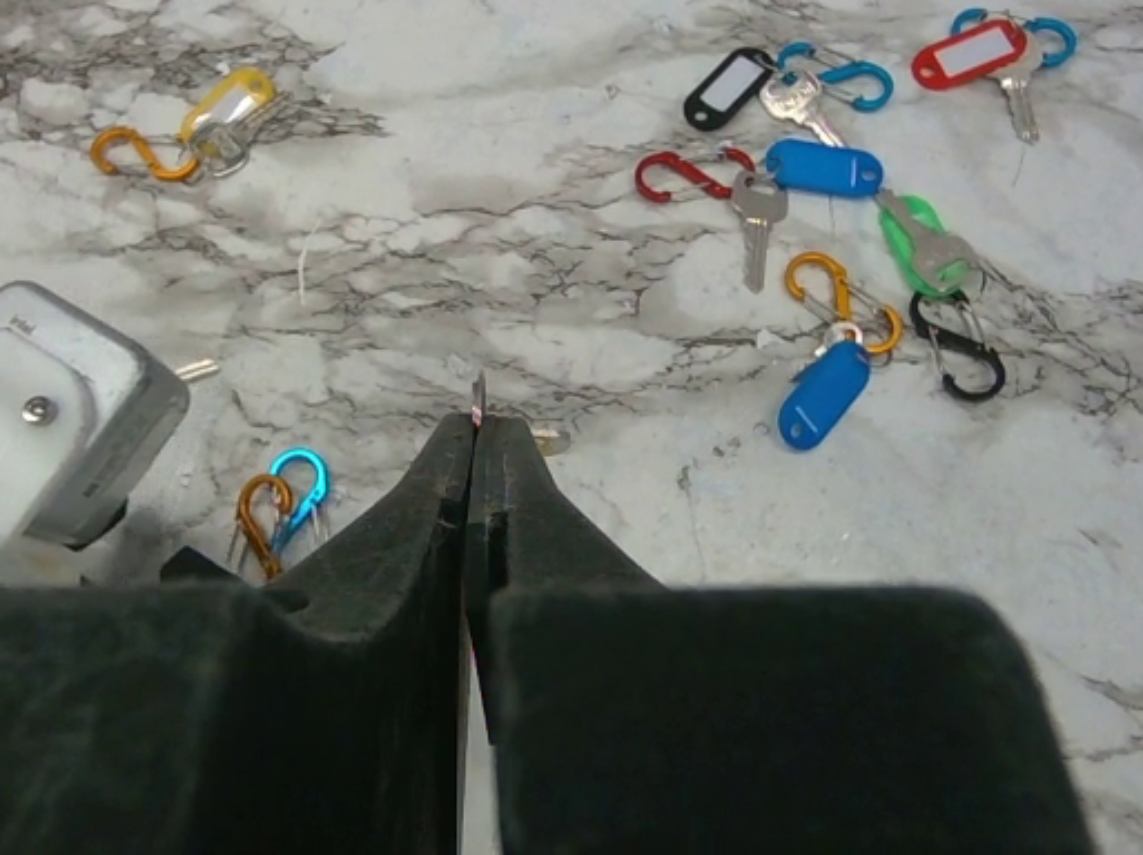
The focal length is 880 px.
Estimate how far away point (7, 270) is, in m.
0.39
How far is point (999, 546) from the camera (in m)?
0.31
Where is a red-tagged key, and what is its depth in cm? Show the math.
Location: (994, 43)
Edges: (917, 78), (1023, 31)
Size in the image = sqrt((1023 - 917)^2 + (78 - 31)^2) = 116 px
Real size: about 4.9 cm
Distance = focal length * real size / size in the image = 880 * 4.9 / 116 = 37.2 cm
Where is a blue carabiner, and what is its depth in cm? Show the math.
Location: (841, 70)
Edges: (790, 44), (889, 99)
Size in the image = sqrt((889 - 790)^2 + (99 - 44)^2) = 113 px
Real size: about 5.0 cm
Distance = focal length * real size / size in the image = 880 * 5.0 / 113 = 38.9 cm
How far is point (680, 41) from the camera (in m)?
0.41
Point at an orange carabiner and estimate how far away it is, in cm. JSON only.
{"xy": [108, 136], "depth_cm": 40.4}
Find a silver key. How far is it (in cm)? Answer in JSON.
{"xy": [756, 199], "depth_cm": 36.7}
